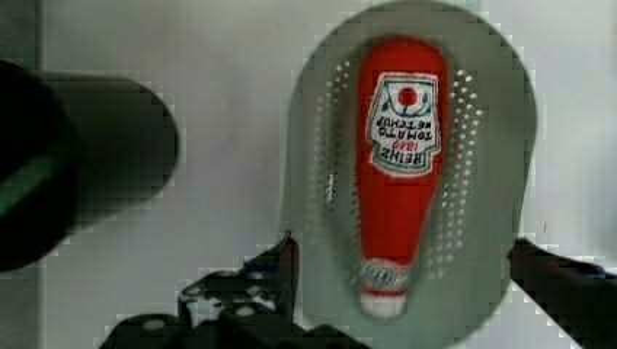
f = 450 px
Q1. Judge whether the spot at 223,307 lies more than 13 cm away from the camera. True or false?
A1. False

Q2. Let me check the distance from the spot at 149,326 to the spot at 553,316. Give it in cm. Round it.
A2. 12 cm

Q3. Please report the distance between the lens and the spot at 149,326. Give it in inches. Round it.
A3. 4 in

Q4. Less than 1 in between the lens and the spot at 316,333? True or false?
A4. False

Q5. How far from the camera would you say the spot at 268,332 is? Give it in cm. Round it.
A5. 9 cm

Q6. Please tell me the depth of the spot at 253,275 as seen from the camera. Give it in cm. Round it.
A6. 12 cm

